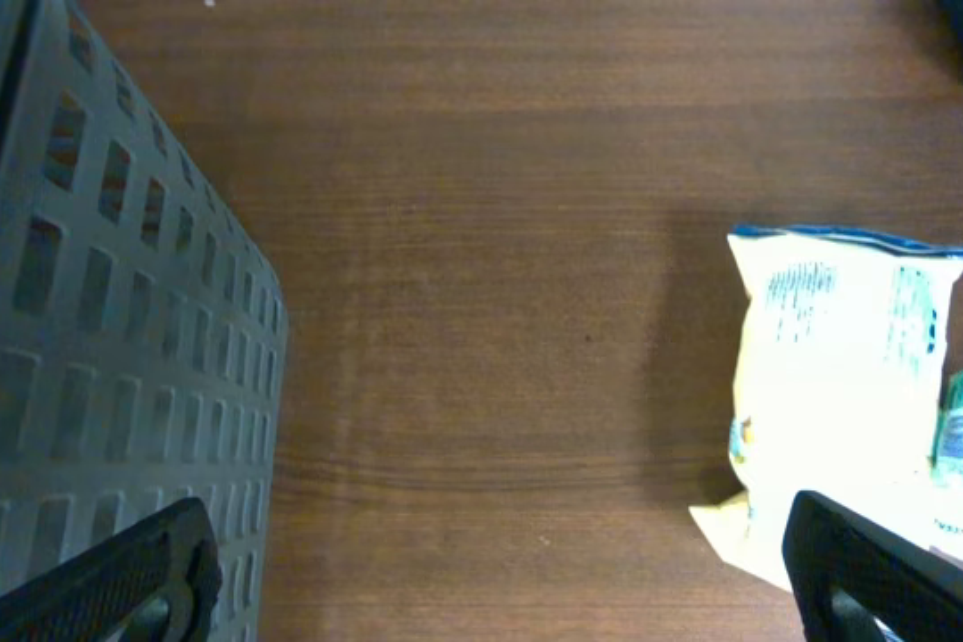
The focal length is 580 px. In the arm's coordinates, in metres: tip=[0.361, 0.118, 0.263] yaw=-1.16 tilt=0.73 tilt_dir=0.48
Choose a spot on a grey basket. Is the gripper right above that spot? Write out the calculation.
Grey basket: at (111, 323)
Going straight down, the gripper lands at: (525, 495)
Offset right in the picture: about -0.121 m
Offset up in the picture: about 0.052 m
Picture right, in the arm's axes = (cos(yaw), sin(yaw)) = (cos(-1.16), sin(-1.16)) = (0.399, -0.917)
Picture up, in the arm's axes = (-sin(yaw), cos(yaw)) = (0.917, 0.399)
Move = offset right * picture right + offset up * picture up = -0.121 * (0.399, -0.917) + 0.052 * (0.917, 0.399) = (-0.001, 0.132) m
Target = tip + move = (0.361, 0.118) + (-0.001, 0.132) = (0.360, 0.250) m
Distance to move = sqrt((-0.001)^2 + 0.132^2) = 0.132 m
Lined up (within 0.02 m)? 0.132 >= 0.02, so no
